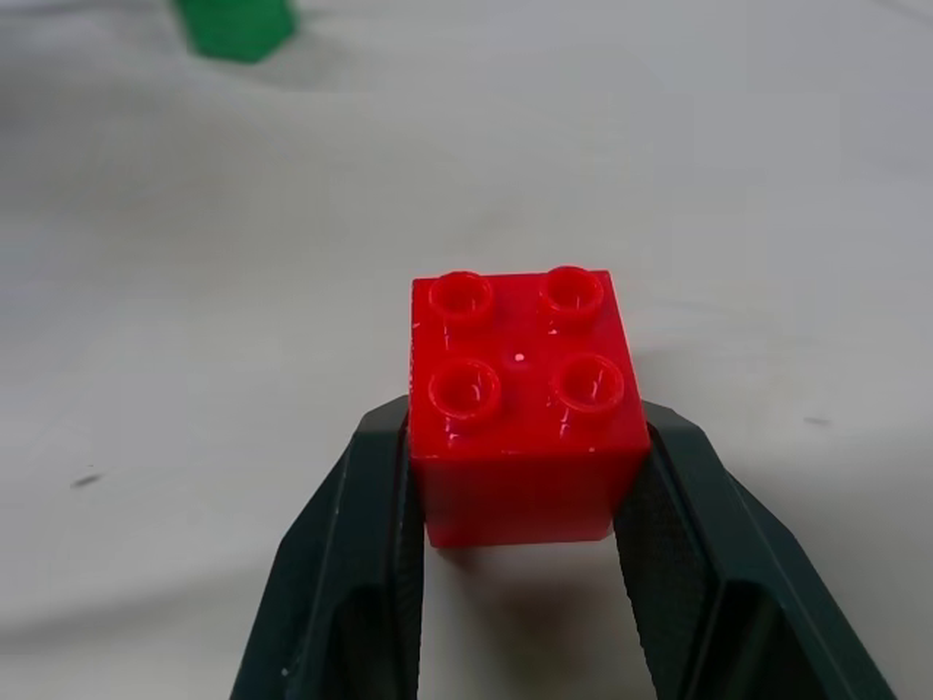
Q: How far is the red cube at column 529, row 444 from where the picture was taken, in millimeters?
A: Roughly 72 millimeters.
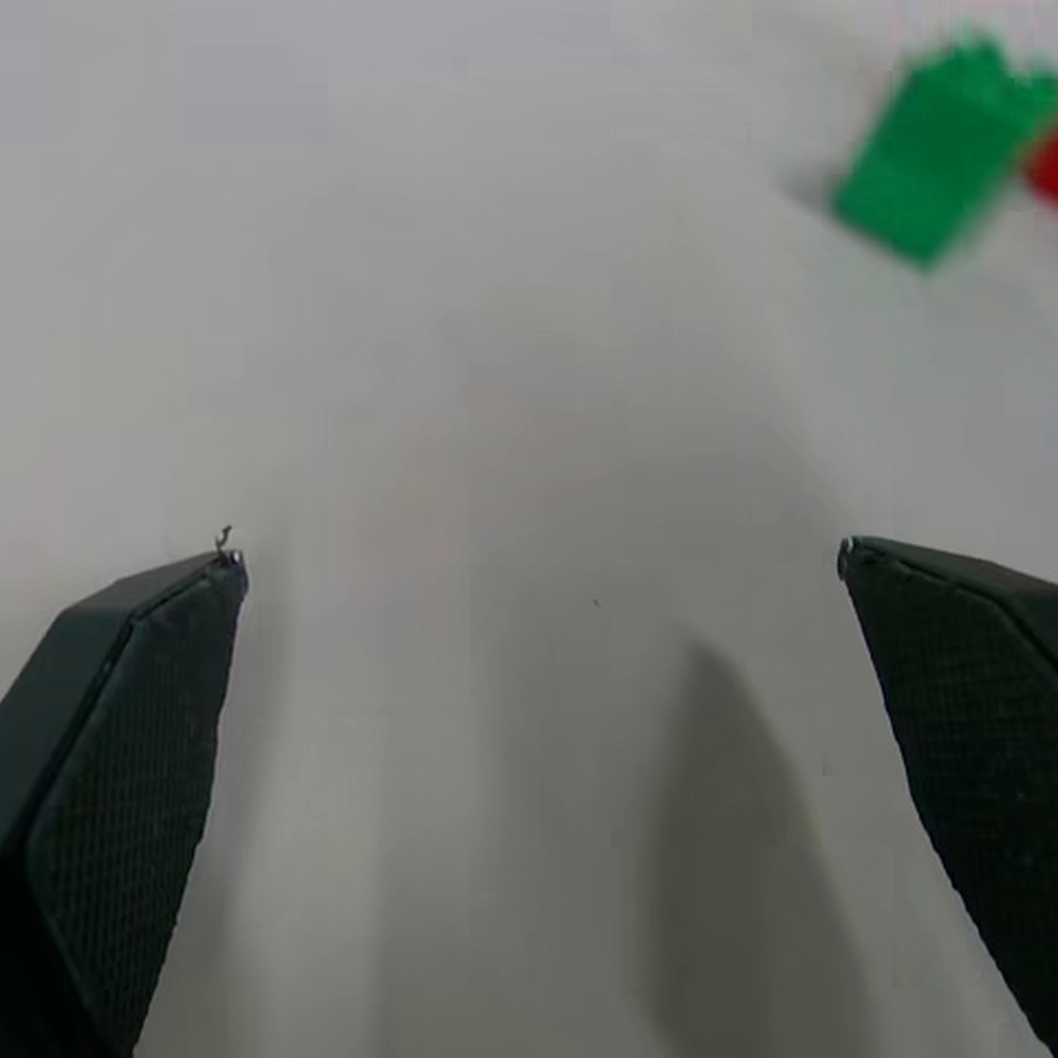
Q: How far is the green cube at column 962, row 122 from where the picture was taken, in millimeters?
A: Roughly 183 millimeters.
